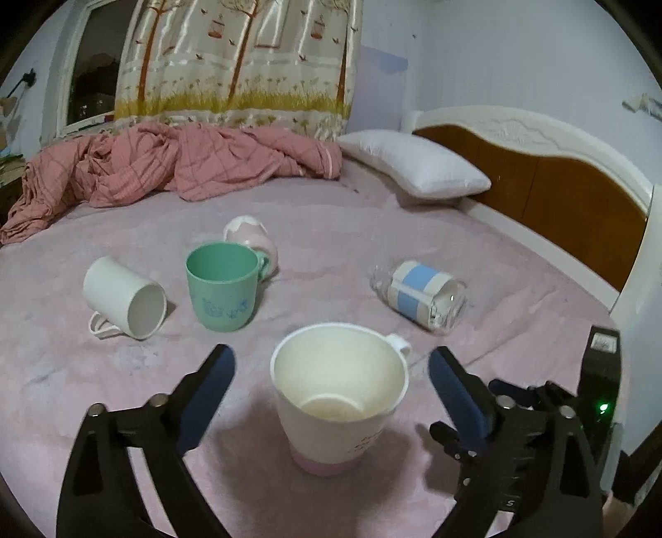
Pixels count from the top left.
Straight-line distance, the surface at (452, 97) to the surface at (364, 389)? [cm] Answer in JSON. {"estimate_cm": 142.5}
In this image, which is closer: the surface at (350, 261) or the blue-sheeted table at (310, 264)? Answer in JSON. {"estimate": null}
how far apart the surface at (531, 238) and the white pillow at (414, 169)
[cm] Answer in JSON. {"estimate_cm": 51.5}
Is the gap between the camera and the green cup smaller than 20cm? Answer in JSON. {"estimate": false}
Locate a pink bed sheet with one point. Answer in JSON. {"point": [372, 231]}
